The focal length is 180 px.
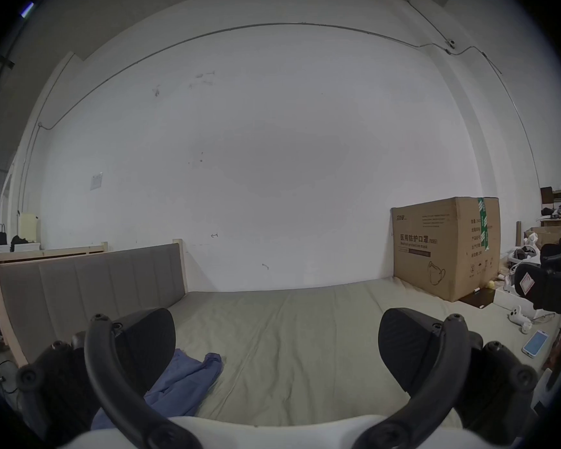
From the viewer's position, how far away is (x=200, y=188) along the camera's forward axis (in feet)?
3.961

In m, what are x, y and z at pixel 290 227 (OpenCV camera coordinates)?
(0.064, 0.018, 1.197)

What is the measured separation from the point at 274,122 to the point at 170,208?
0.998 m

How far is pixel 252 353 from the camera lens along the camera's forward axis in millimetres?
505

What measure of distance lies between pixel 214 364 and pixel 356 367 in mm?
411

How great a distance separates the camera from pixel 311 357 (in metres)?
0.469

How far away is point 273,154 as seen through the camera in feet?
3.963

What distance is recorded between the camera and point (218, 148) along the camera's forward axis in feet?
3.978

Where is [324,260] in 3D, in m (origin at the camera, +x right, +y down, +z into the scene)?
(0.294, 0.240, 1.188)

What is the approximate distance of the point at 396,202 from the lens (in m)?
1.190

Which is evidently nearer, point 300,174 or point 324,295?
point 324,295

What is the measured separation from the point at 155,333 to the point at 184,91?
1904 mm

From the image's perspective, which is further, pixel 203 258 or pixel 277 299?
pixel 203 258

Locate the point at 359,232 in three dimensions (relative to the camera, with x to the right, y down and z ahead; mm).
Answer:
(544, 52, 1192)

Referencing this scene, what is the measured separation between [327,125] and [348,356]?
137.6cm

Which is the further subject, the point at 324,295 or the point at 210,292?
the point at 210,292

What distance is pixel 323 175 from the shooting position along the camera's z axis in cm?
120.2

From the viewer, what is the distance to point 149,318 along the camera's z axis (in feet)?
0.201

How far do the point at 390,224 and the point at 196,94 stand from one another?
190.5cm

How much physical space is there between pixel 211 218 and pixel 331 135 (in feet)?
3.419

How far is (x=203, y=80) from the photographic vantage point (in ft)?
4.058
